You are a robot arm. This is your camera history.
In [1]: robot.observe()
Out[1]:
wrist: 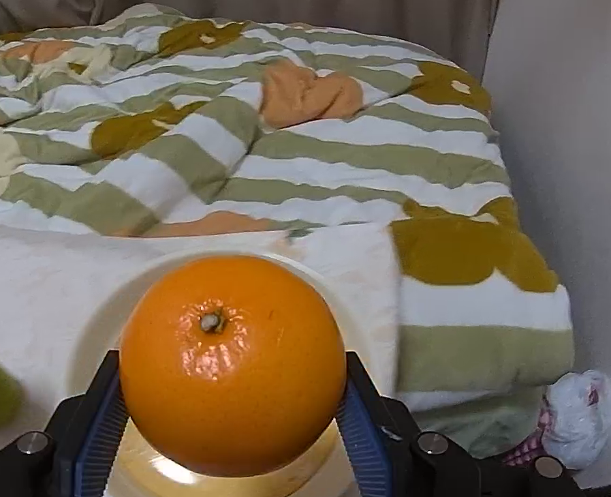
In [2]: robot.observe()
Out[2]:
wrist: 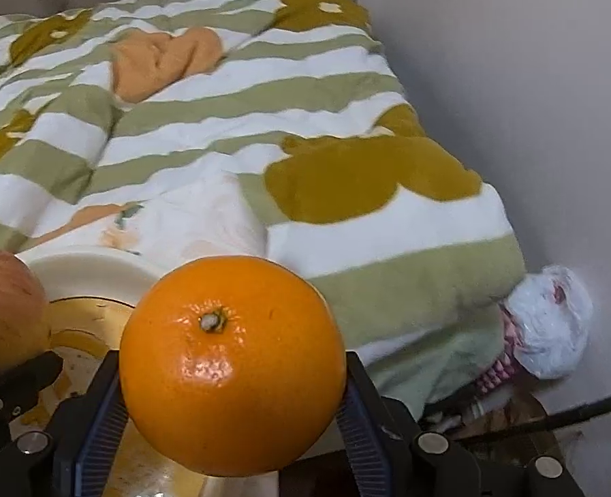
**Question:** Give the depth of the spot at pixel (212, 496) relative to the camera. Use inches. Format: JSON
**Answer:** {"estimate_in": 6.2}

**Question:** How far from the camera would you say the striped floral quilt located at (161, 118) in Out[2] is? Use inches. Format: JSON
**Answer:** {"estimate_in": 24.4}

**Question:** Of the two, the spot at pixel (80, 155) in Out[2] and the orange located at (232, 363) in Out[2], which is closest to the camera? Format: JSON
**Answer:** {"estimate": "orange located at (232, 363) in Out[2]"}

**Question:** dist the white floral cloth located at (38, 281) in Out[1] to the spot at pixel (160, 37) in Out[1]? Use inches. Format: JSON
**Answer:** {"estimate_in": 35.5}

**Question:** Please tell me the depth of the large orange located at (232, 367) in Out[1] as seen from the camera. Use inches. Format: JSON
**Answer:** {"estimate_in": 3.3}

